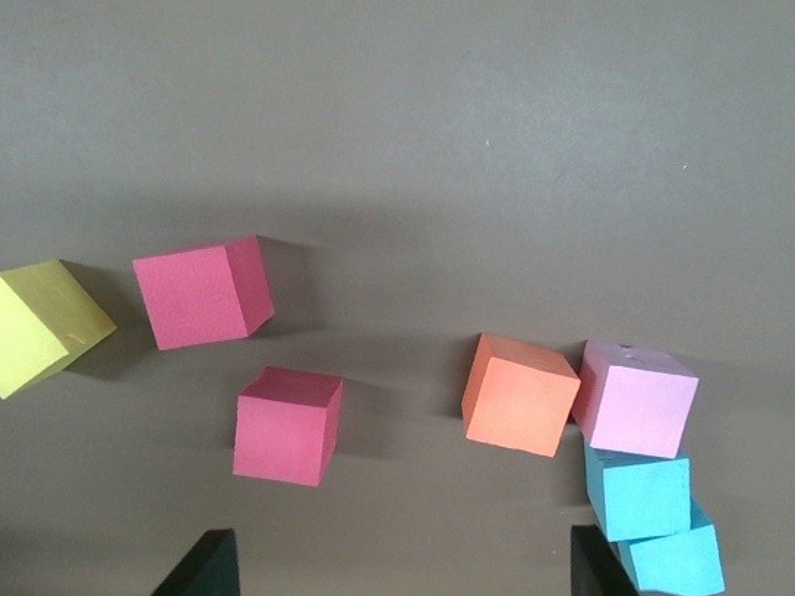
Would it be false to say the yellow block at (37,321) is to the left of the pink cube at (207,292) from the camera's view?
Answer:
no
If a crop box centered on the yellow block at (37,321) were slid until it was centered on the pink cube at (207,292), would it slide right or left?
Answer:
right
